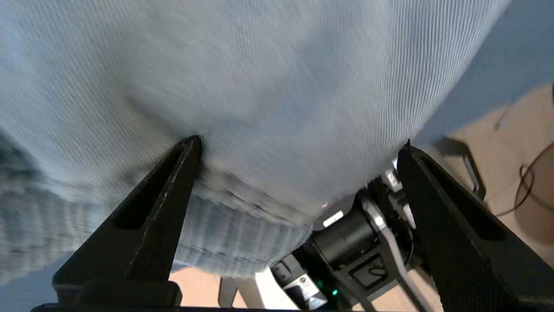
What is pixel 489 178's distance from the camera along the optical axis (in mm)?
881

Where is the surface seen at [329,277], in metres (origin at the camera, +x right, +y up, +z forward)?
(0.112, -0.260, 0.622)

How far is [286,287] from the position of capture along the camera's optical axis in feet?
1.97

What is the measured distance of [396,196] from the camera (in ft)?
2.04

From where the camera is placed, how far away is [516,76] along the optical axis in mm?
162

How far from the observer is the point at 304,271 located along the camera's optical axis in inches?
23.87

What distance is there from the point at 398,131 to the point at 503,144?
3.223 feet

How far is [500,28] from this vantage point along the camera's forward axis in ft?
0.44

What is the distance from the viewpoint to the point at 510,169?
2.895 ft

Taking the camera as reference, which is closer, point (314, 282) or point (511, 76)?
point (511, 76)

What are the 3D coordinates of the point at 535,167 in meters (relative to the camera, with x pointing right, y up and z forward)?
(0.810, -0.024, 0.879)

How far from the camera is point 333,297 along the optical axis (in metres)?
0.63

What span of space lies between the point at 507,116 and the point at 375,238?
62.3 cm

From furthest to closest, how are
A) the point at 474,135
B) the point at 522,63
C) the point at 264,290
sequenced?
1. the point at 474,135
2. the point at 264,290
3. the point at 522,63

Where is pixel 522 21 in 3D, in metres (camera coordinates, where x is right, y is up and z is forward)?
(0.118, 0.067, 0.135)

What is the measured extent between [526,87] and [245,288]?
1.924 feet

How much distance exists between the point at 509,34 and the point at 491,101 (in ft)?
0.15

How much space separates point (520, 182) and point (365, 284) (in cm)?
68.2

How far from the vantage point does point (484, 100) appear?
0.552 feet

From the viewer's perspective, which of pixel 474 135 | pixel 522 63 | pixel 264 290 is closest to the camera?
pixel 522 63

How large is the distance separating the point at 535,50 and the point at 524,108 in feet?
3.04

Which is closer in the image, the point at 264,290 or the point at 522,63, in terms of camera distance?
the point at 522,63
